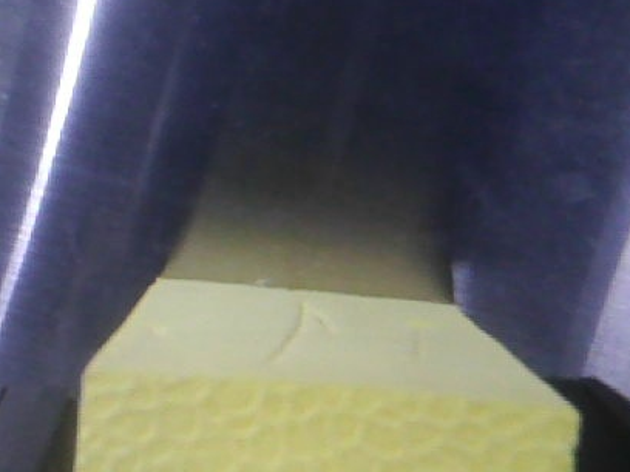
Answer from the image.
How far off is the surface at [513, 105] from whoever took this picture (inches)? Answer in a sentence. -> The surface at [513, 105] sits 5.6 inches from the camera.
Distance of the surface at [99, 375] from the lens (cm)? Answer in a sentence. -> Relative to the camera, the surface at [99, 375] sits at a depth of 8.5 centimeters.
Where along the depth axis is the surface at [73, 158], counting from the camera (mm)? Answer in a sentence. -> Seen from the camera, the surface at [73, 158] lies at a depth of 139 millimeters.
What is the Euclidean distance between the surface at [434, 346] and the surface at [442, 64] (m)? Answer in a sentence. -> The actual distance between the surface at [434, 346] and the surface at [442, 64] is close to 0.062 meters.
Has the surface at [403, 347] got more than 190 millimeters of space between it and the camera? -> no
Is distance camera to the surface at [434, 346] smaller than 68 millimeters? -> no
